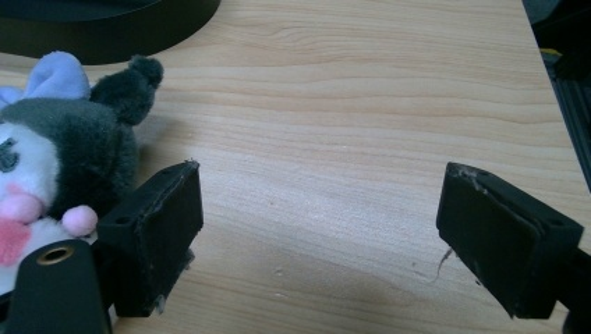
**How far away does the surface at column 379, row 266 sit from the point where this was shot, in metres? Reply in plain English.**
In camera coordinates, the surface at column 379, row 266 has a depth of 0.128 metres.

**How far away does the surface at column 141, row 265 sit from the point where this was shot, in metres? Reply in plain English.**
In camera coordinates, the surface at column 141, row 265 has a depth of 0.065 metres.

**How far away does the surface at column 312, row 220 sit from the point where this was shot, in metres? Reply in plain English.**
In camera coordinates, the surface at column 312, row 220 has a depth of 0.139 metres.

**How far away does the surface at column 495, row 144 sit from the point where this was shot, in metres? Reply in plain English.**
In camera coordinates, the surface at column 495, row 144 has a depth of 0.162 metres.

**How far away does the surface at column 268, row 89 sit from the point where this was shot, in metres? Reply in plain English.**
In camera coordinates, the surface at column 268, row 89 has a depth of 0.182 metres.

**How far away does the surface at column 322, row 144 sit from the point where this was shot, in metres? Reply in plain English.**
In camera coordinates, the surface at column 322, row 144 has a depth of 0.161 metres.

